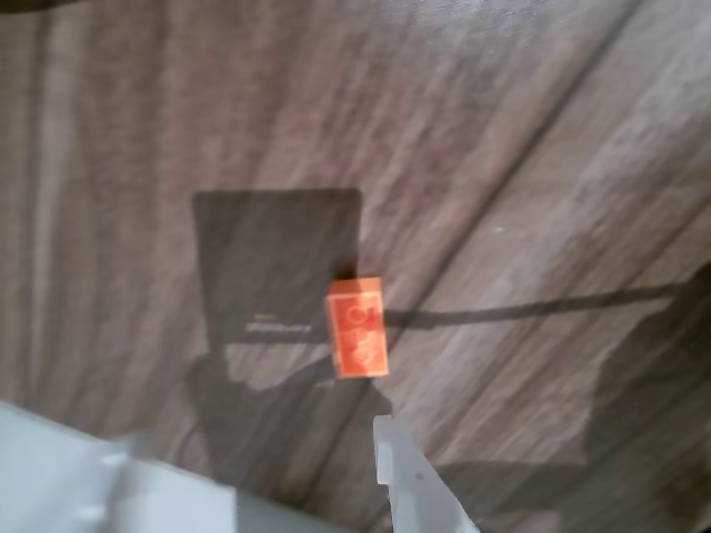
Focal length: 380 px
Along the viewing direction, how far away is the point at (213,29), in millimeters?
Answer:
110 millimeters from the camera.
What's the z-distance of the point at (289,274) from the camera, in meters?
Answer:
The point at (289,274) sits about 0.140 meters away.
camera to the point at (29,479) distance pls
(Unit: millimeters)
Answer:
200 millimeters.
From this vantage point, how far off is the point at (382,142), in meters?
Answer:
Depth: 0.116 meters.
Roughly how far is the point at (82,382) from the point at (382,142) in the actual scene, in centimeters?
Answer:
That's roughly 17.4 centimeters.
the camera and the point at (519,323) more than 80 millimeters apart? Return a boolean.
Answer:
True
